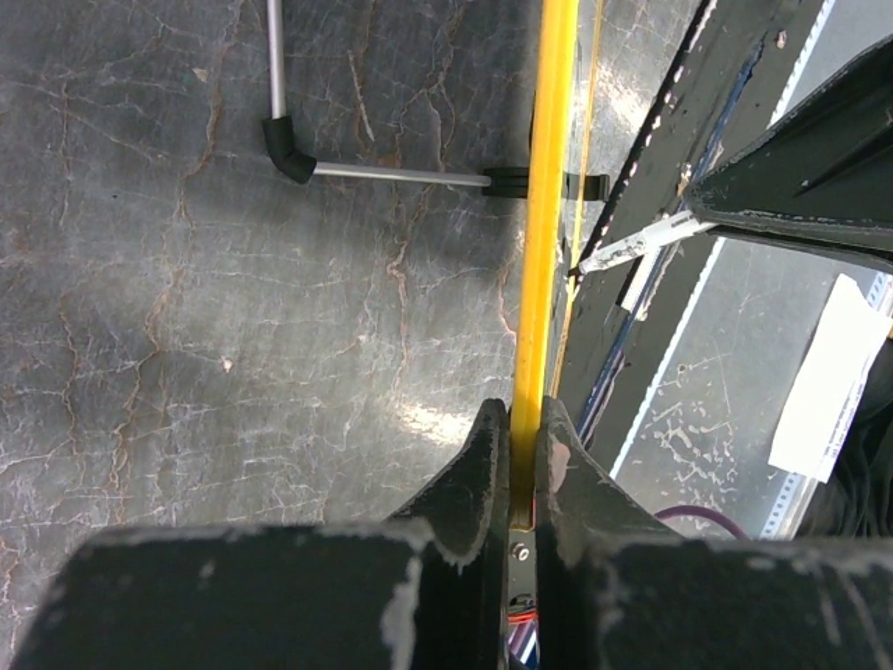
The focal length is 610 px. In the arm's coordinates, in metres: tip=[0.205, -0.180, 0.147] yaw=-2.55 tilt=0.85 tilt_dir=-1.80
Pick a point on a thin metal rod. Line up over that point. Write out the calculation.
Thin metal rod: at (327, 168)
Spot straight below the gripper: (306, 293)
Offset right in the picture ≈ 0.014 m
Offset up in the picture ≈ 0.051 m
Picture right, in the arm's axes = (cos(yaw), sin(yaw)) = (cos(-2.55), sin(-2.55)) = (-0.830, -0.558)
Picture up, in the arm's axes = (-sin(yaw), cos(yaw)) = (0.558, -0.830)
Move = offset right · picture right + offset up · picture up = 0.014 · (-0.830, -0.558) + 0.051 · (0.558, -0.830) = (0.017, -0.050) m
New position = tip + move = (0.205, -0.180) + (0.017, -0.050) = (0.222, -0.230) m
Length of the move = √(0.017² + (-0.050)²) = 0.053 m
Lined up before the move (within 0.02 m)? 0.053 ≥ 0.02, so no
